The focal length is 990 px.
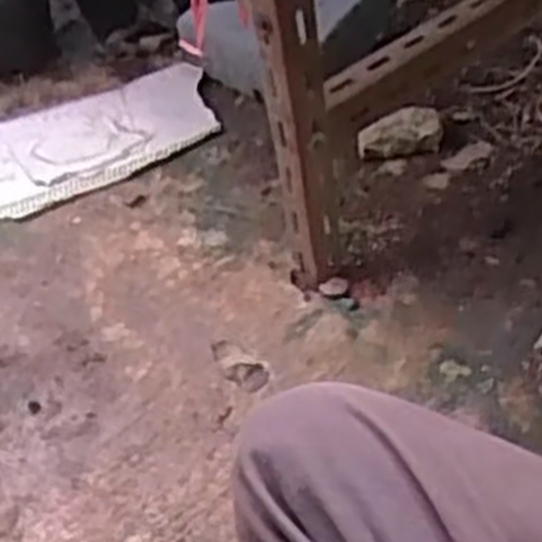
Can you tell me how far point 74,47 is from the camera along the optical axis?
1.46 m

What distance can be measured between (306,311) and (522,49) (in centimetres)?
53.6

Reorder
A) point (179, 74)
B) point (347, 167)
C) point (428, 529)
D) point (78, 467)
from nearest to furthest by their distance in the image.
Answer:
point (428, 529) < point (78, 467) < point (347, 167) < point (179, 74)

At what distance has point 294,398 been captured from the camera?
55.9cm

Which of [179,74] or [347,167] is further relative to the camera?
[179,74]

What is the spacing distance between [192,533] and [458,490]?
1.239 feet

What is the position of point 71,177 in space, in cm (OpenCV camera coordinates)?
(-23.1, -10.6, 120.8)

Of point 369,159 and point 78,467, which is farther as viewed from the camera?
point 369,159

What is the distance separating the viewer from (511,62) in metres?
1.30

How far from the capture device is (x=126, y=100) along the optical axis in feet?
4.27

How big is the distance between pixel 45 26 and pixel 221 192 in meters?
0.45

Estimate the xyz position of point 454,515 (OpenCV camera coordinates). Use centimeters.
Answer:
(9.6, 12.7, 50.0)

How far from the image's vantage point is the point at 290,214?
3.323 feet

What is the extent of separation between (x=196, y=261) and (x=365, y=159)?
237mm

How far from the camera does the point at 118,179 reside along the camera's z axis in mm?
1203

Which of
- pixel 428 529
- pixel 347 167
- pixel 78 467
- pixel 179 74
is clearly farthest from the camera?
pixel 179 74

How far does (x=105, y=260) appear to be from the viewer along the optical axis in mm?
1104

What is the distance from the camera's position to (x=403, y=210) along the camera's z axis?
1081 millimetres

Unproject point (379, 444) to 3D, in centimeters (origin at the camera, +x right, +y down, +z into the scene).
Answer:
(5.9, 9.4, 52.8)

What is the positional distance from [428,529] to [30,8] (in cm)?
111.6

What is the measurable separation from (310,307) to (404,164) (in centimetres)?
23.8

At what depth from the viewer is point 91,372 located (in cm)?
99.2
